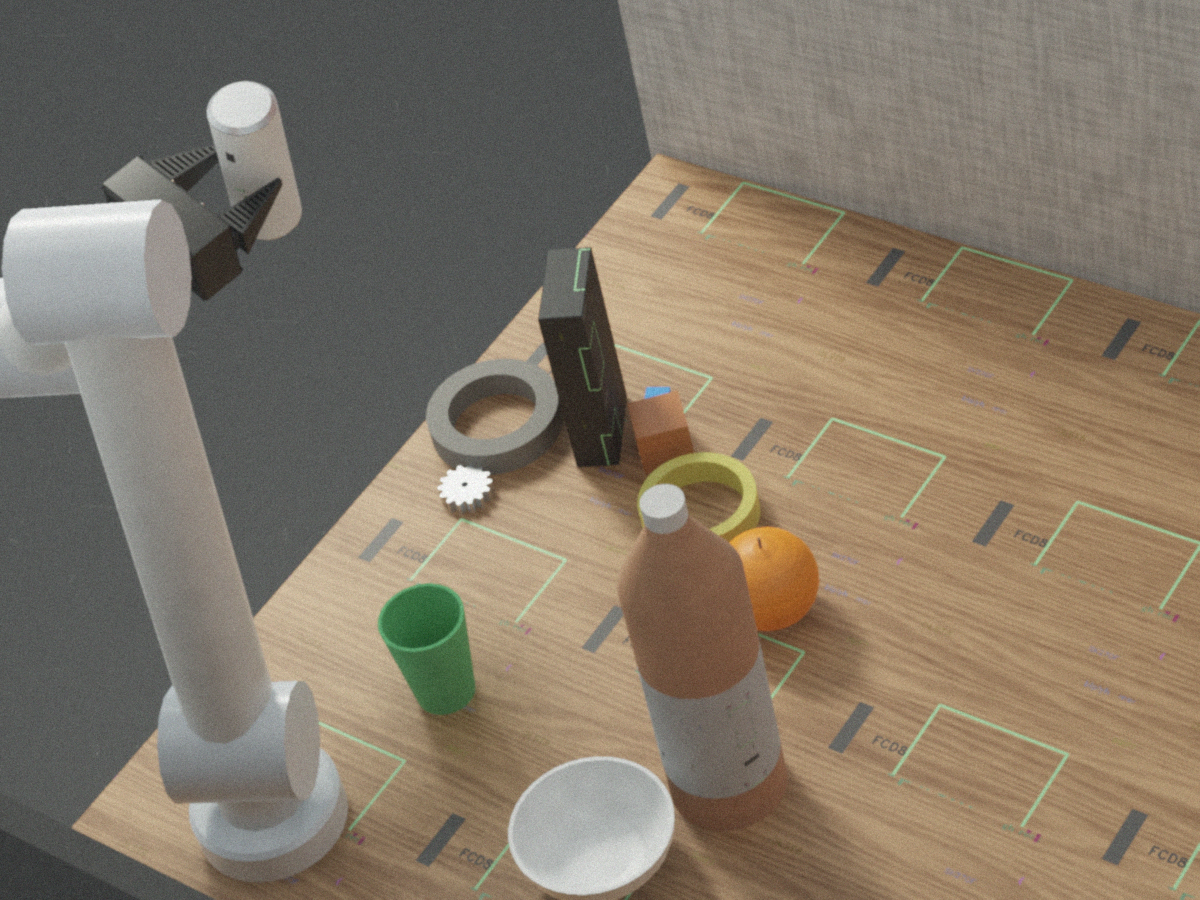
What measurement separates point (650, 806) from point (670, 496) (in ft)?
0.981

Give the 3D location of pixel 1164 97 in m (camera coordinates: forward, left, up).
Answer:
(2.195, -0.439, 0.274)

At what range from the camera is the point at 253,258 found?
3.895 m

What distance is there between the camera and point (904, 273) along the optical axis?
95.77 inches

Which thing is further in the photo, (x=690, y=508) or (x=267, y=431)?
(x=267, y=431)

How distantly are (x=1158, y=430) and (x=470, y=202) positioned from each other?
1.785 m

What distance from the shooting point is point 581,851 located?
2065 millimetres

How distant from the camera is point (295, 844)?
2.079m

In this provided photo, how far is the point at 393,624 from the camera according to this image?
2159 mm

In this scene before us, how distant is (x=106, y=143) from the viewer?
413.3 cm

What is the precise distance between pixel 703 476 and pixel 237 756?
484 mm

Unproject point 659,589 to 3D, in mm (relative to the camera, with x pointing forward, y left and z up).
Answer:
(1889, -40, -93)

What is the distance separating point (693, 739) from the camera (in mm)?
1984

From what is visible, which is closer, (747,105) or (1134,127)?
(1134,127)

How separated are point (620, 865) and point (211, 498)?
407mm

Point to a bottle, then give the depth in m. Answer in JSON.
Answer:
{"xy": [701, 667], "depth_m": 1.926}

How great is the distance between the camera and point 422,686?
215.3 cm

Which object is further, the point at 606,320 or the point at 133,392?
the point at 606,320

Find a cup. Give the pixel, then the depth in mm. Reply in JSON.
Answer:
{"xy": [430, 645], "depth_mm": 2113}
